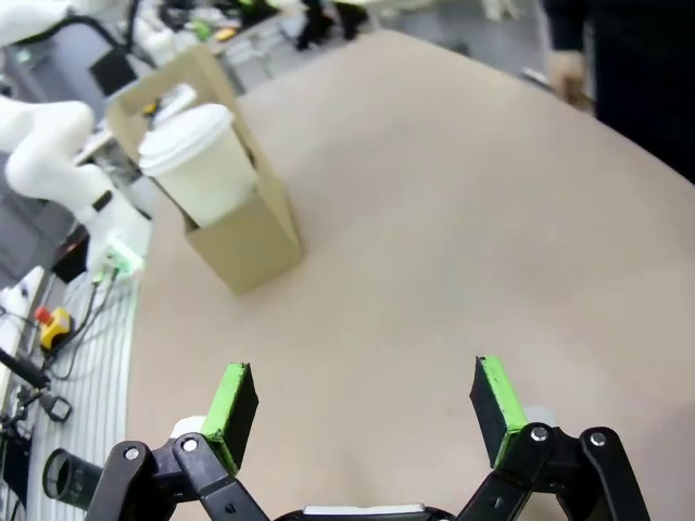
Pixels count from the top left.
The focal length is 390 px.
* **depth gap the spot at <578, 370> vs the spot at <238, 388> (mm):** 101
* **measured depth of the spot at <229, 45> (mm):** 1752
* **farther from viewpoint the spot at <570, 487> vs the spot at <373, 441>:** spot at <373, 441>
